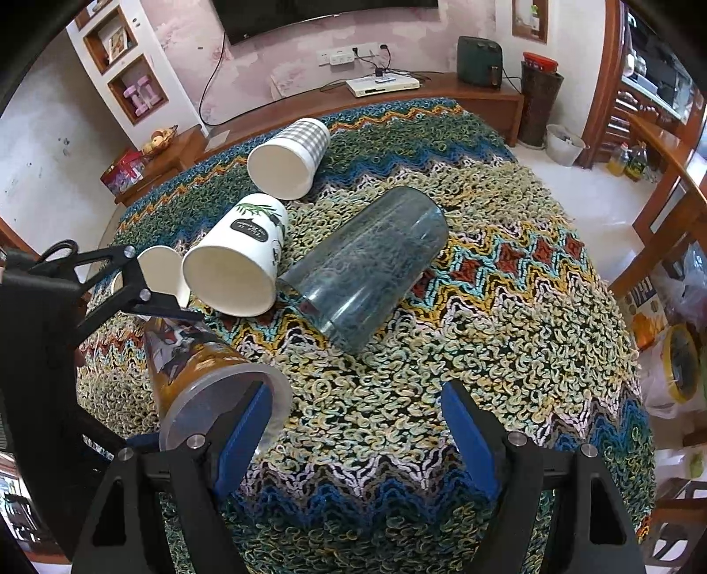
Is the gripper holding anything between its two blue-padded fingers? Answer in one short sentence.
No, the gripper isn't holding anything between its fingers.
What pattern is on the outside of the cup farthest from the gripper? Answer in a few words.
Grey and white checks
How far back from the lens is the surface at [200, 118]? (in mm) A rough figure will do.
About 1093 mm from the camera.
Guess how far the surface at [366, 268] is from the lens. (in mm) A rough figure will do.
Somewhere near 145 mm.
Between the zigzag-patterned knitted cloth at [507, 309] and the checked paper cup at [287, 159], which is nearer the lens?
That would be the zigzag-patterned knitted cloth.
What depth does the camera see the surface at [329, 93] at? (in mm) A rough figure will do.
It's about 1069 mm away.
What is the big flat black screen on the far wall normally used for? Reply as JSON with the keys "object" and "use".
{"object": "television", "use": "watching programmes and videos"}
